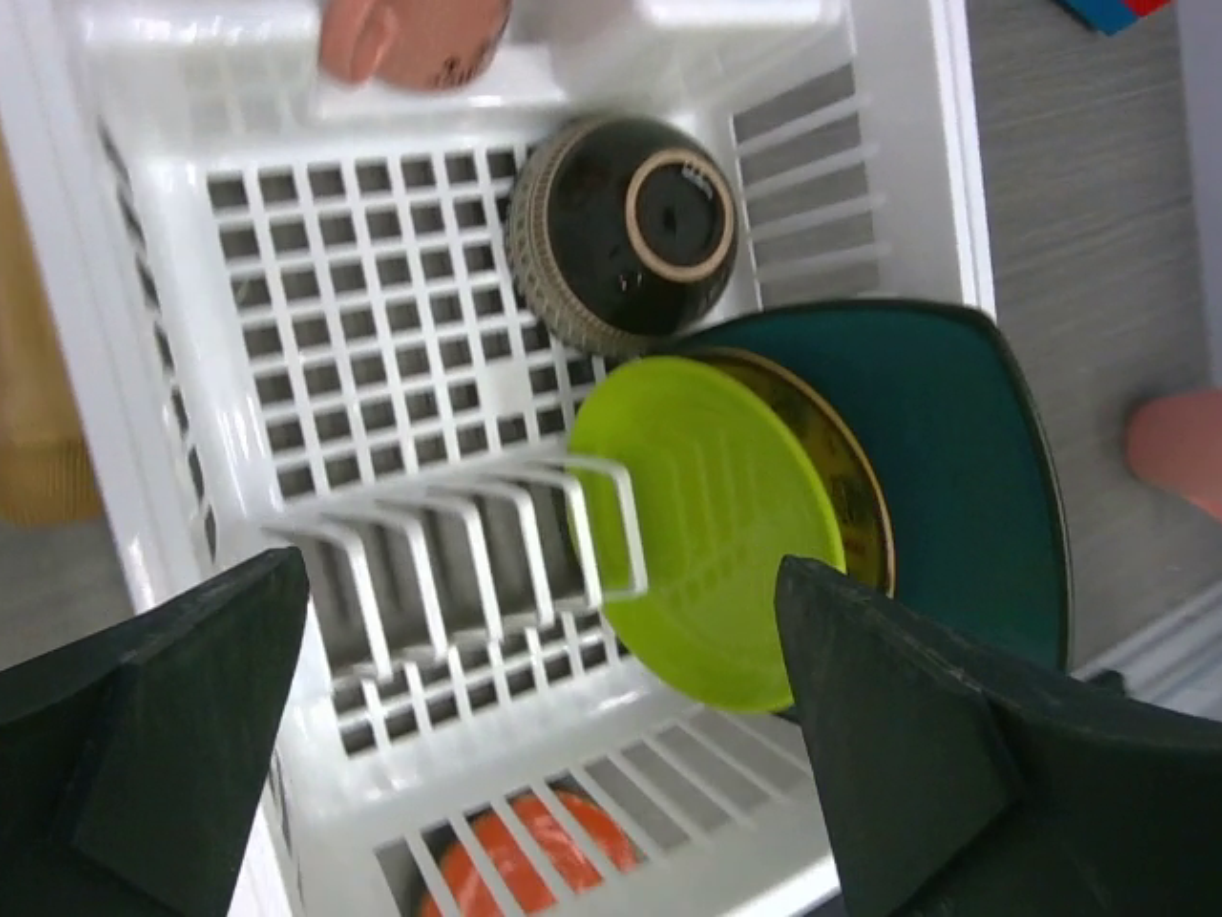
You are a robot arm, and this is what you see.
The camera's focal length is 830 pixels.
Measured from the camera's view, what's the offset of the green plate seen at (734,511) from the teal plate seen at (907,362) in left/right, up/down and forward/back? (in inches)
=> 2.1 left, 2.1 down, 1.4 forward
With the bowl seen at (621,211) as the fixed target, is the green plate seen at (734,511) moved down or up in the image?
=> up
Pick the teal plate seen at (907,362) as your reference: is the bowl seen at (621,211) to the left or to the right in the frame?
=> left
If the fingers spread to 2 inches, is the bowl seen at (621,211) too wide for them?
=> yes
